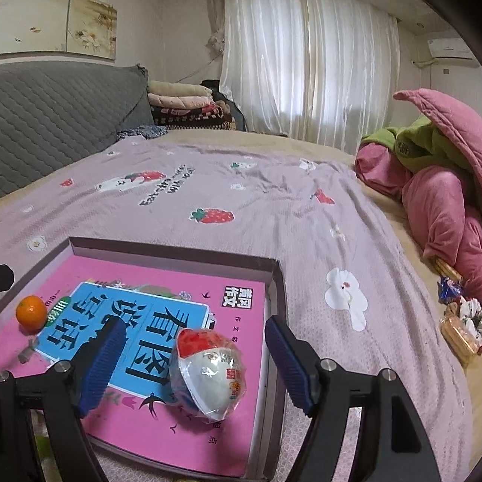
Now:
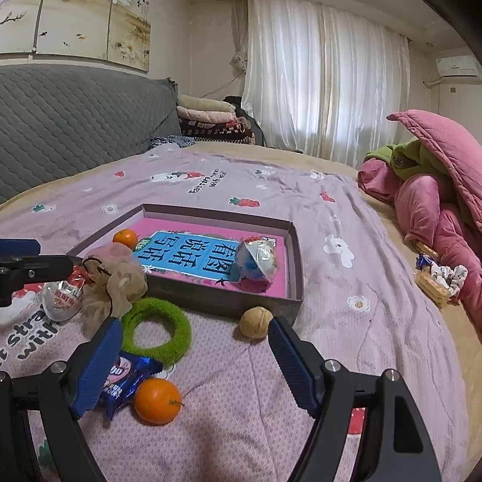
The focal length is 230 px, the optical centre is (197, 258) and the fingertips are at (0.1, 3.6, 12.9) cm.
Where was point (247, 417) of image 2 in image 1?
out of view
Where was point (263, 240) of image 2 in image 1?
[217, 331]
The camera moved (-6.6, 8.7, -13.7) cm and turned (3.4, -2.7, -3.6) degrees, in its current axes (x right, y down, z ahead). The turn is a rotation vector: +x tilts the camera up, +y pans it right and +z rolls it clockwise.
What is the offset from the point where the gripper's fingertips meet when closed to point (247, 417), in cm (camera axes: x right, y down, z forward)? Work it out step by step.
In image 1: out of view, so can't triangulate
Depth: about 14.6 cm
Right of the camera: about 3.9 cm
Down from the camera: about 12.5 cm
Offset = (right, down, depth) - fingertips = (3.9, 12.5, 14.6) - (0.1, 3.6, 12.9) = (3.8, 8.9, 1.7) cm
Would closing now pinch that exact spot? no
